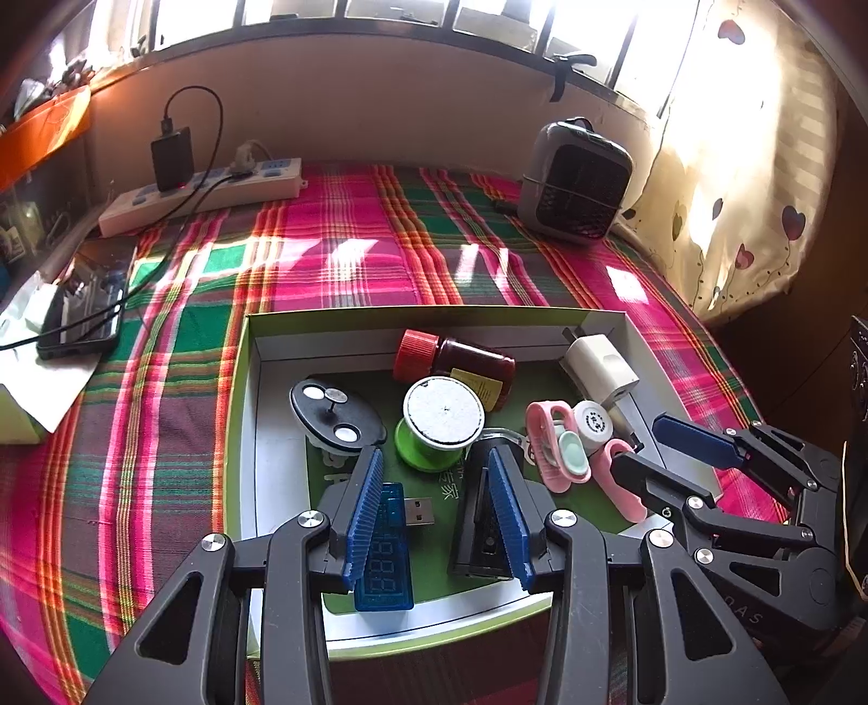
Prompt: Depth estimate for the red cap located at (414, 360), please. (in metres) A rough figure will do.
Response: roughly 0.16 metres

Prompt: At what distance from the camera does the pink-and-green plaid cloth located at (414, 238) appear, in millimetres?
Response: roughly 279 millimetres

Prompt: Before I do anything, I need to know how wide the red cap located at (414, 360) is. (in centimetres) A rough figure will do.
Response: roughly 2 centimetres

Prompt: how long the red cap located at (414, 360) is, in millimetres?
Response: roughly 26 millimetres

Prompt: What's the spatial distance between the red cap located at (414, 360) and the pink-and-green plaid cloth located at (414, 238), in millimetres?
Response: roughly 164 millimetres

